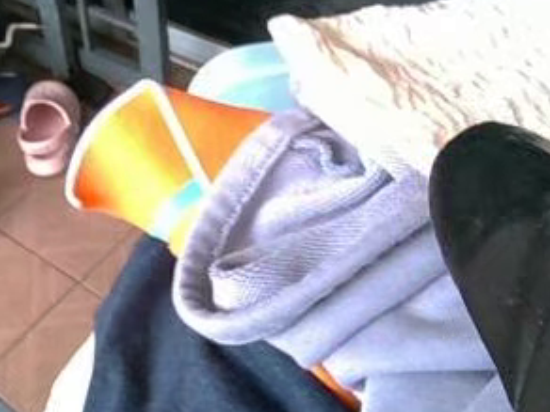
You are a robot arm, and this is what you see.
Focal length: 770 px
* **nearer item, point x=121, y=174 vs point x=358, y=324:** Point x=358, y=324
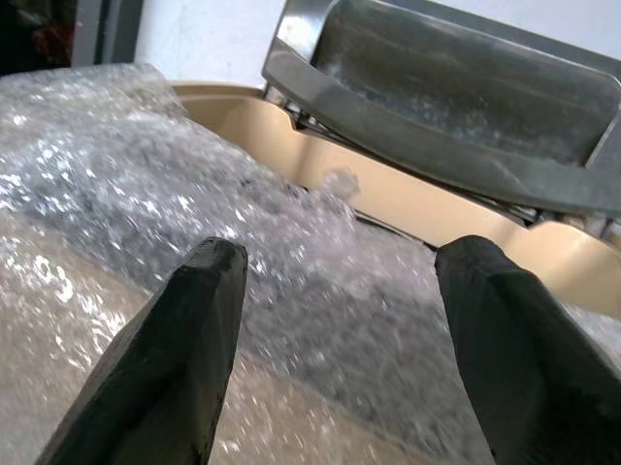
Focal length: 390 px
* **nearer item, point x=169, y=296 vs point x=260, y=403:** Point x=169, y=296
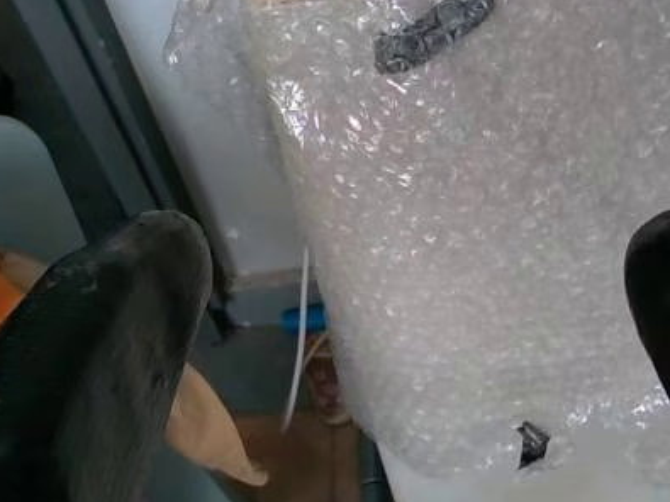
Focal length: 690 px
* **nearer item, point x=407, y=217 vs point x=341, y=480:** Point x=407, y=217
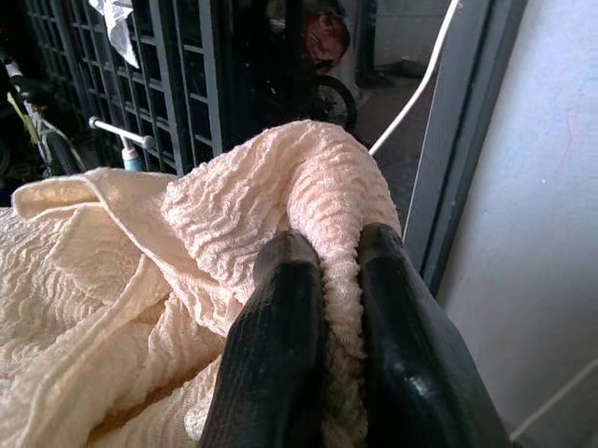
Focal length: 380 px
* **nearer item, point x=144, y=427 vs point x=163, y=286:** Point x=144, y=427
